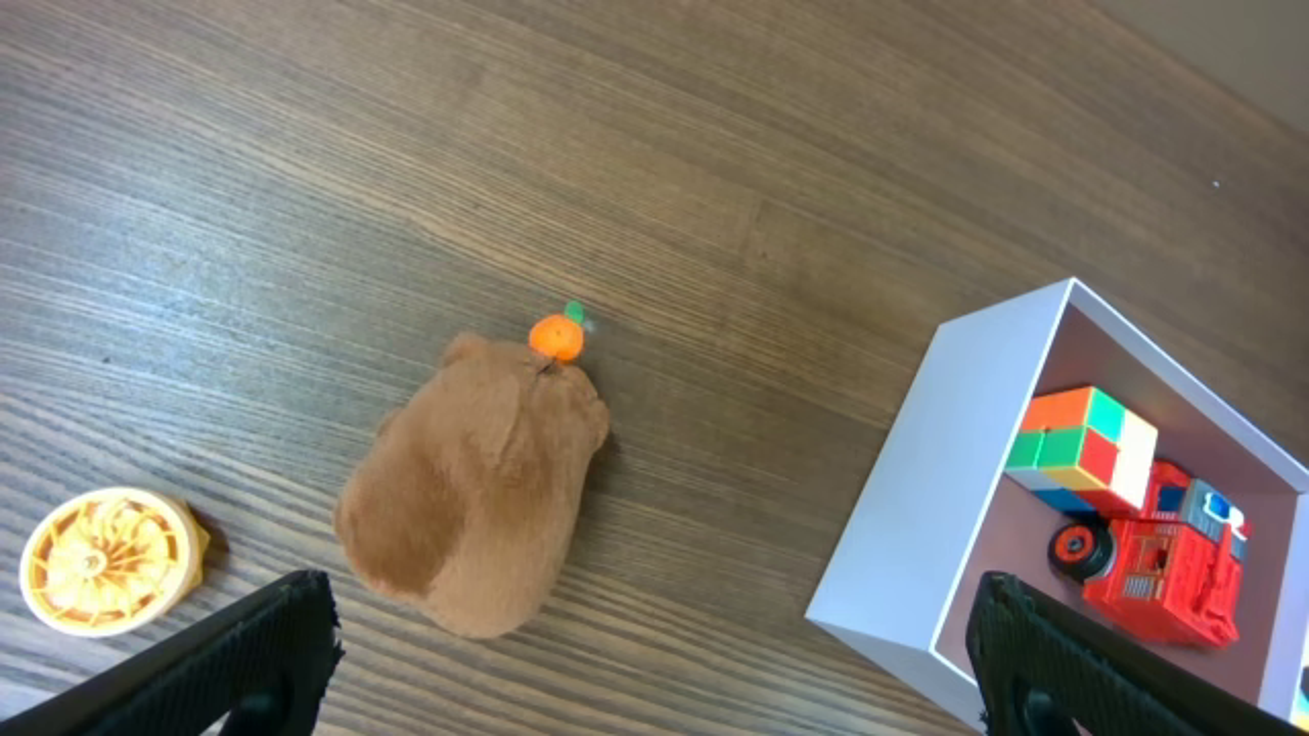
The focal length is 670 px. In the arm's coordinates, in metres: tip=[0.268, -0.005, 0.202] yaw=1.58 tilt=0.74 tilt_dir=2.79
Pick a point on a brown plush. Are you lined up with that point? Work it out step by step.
Brown plush: pixel (457, 510)
Going straight down, the gripper lands at: (528, 554)
Gap right in the picture ≈ -0.024 m
Gap up in the picture ≈ 0.014 m
Picture right, in the arm's axes = (cos(yaw), sin(yaw)) = (cos(1.58), sin(1.58)) = (-0.009, 1.000)
Picture up, in the arm's axes = (-sin(yaw), cos(yaw)) = (-1.000, -0.009)
Move = gap right × picture right + gap up × picture up = -0.024 × (-0.009, 1.000) + 0.014 × (-1.000, -0.009) = (-0.014, -0.024) m
New position = tip + move = (0.268, -0.005) + (-0.014, -0.024) = (0.254, -0.029) m
Length of the move = √((-0.014)² + (-0.024)²) = 0.028 m
Lined up (within 0.02 m)? 0.028 ≥ 0.02, so no
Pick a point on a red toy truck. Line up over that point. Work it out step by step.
Red toy truck: pixel (1152, 561)
Going straight down, the gripper lands at: (528, 554)
Gap right in the picture ≈ 0.318 m
Gap up in the picture ≈ -0.008 m
Picture right, in the arm's axes = (cos(yaw), sin(yaw)) = (cos(1.58), sin(1.58)) = (-0.009, 1.000)
Picture up, in the arm's axes = (-sin(yaw), cos(yaw)) = (-1.000, -0.009)
Move = gap right × picture right + gap up × picture up = 0.318 × (-0.009, 1.000) + (-0.008) × (-1.000, -0.009) = (0.005, 0.318) m
New position = tip + move = (0.268, -0.005) + (0.005, 0.318) = (0.273, 0.313) m
Length of the move = √(0.005² + 0.318²) = 0.318 m
Lined up to begin with (within 0.02 m)? 0.318 ≥ 0.02, so no
